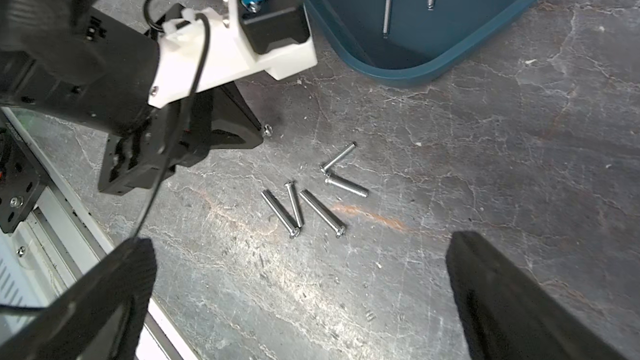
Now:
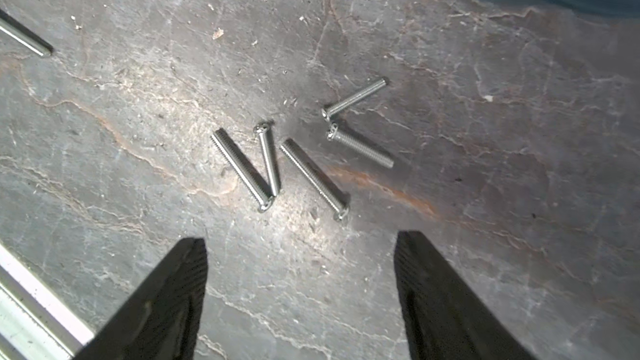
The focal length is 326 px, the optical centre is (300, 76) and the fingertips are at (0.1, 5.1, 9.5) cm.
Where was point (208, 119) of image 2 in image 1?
[259, 185]
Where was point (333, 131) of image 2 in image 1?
[327, 178]
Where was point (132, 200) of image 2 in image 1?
[219, 245]
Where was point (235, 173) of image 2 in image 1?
[277, 217]
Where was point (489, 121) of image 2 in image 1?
[422, 158]
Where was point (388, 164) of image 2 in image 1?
[364, 195]
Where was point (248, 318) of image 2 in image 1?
[291, 327]
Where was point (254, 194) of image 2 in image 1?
[288, 229]
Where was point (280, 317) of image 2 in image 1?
[312, 324]
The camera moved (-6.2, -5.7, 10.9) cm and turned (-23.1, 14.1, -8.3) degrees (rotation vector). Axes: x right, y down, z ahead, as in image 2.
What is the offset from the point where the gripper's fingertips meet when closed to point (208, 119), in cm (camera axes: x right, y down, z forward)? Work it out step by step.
Match in image 1: (259, 185)
Lens distortion: small, but non-square pixels can throw off triangulation
Estimated depth ≈ 16.5 cm
Right of the camera ≈ -4.7 cm
Down from the camera ≈ 2.0 cm
From the fingertips = (right, down, depth) − fingertips = (-4.7, 2.0, 16.5) − (0.1, 5.1, 9.5) = (-4.8, -3.1, 7.0) cm
Would closing now pinch that exact spot? no
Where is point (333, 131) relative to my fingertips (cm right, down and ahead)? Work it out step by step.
Match in image 1: (327, 178)
Lens distortion: small
Without the rotation = (327, 178) rotated by (23.1, -14.1, 8.3) degrees = (241, 40)
Disparity in x = 241 − 333 = -92 px
Pixels from centre = 241 − 300 = -59 px
Depth = (focal length × move right − pixels from centre × move ahead) ÷ disparity = (326 × (-6.2) − (-59) × 10.9) ÷ (-92) = (-2021.2 − (-643.1)) ÷ (-92) = -1378.1 ÷ (-92) = 15.0 cm
Right of the camera = (x − centre x) × depth ÷ focal length = (333 − 300) × 15.0 ÷ 326 = 1.5 cm
Down from the camera = (y − centre y) × depth ÷ focal length = (131 − 76) × 15.0 ÷ 326 = 2.5 cm
From the fingertips = (right, down, depth) − fingertips = (1.5, 2.5, 15.0) − (0.1, 5.1, 9.5) = (1.4, -2.6, 5.5) cm
Would closing now pinch that exact spot? no
